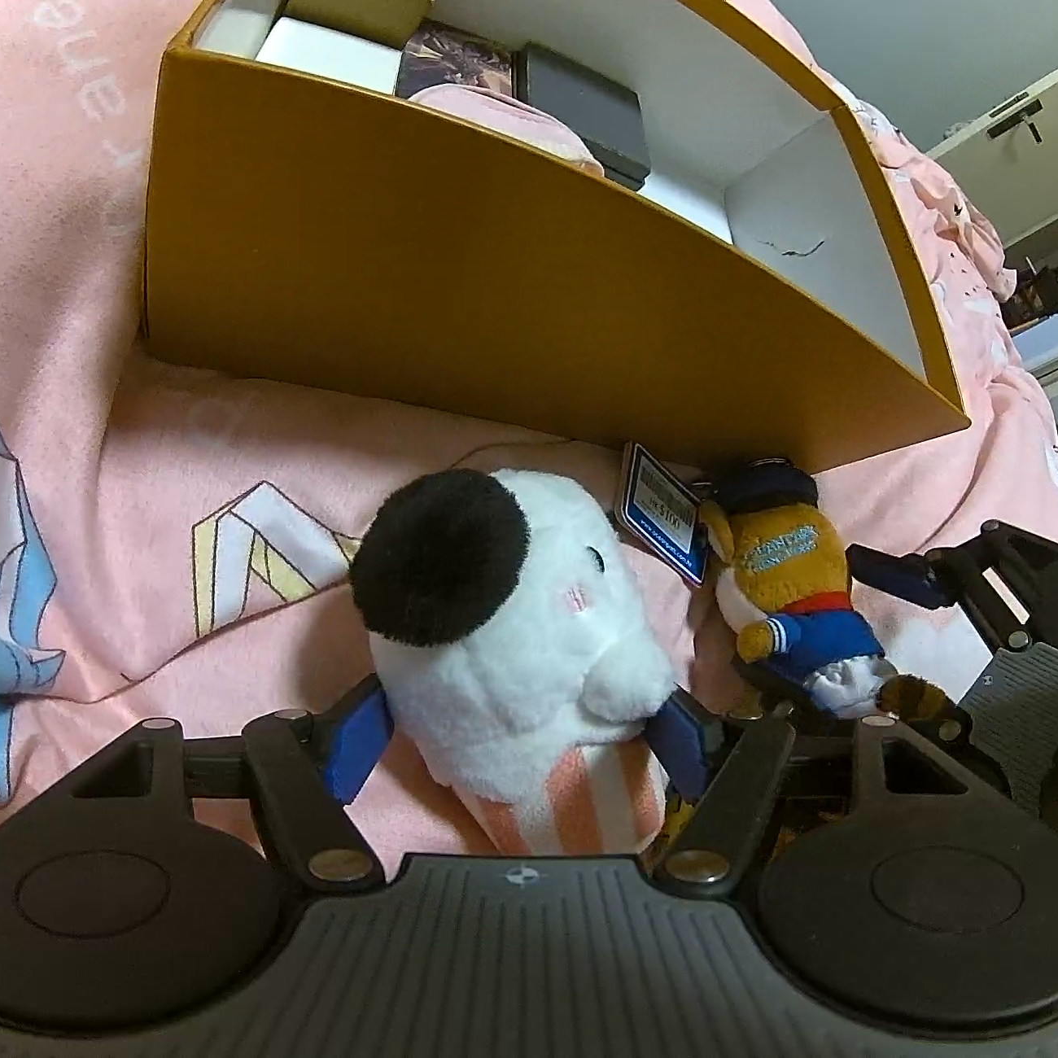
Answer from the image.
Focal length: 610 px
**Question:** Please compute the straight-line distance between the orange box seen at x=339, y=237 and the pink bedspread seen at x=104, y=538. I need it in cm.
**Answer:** about 9.7 cm

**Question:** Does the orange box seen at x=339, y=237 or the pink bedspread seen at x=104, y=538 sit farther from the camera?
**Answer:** the pink bedspread

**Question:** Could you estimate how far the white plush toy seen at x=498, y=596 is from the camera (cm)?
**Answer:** about 11.9 cm

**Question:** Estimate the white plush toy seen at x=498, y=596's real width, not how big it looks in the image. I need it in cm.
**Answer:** about 6.2 cm

